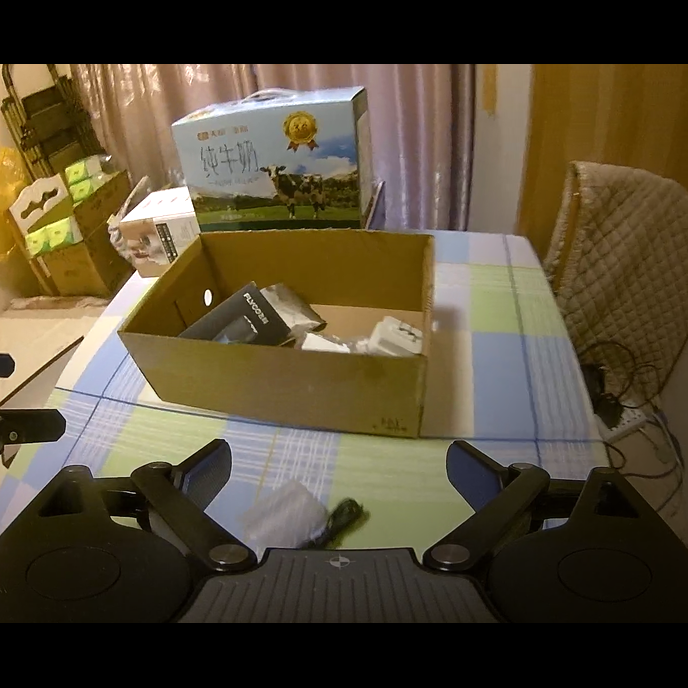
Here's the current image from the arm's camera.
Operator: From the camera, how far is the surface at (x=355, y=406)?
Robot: Maybe 36.0 cm.
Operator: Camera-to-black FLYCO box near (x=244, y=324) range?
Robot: 42.4 cm, roughly.
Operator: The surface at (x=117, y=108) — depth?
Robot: The surface at (x=117, y=108) sits about 130.9 cm away.
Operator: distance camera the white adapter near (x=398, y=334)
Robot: 43.2 cm from the camera.
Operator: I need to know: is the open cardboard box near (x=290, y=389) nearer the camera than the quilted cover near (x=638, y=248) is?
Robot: Yes.
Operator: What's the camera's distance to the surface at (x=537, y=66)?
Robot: 43.0 cm.
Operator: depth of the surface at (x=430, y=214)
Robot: I'd estimate 145.9 cm.
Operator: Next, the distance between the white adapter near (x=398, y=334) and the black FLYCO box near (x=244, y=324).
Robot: Approximately 17.7 cm.
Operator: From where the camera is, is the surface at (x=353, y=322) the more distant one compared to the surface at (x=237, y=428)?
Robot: Yes.
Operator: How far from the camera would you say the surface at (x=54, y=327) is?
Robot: About 104.3 cm from the camera.
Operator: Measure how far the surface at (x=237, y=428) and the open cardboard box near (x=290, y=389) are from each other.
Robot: Estimated: 10.2 cm.
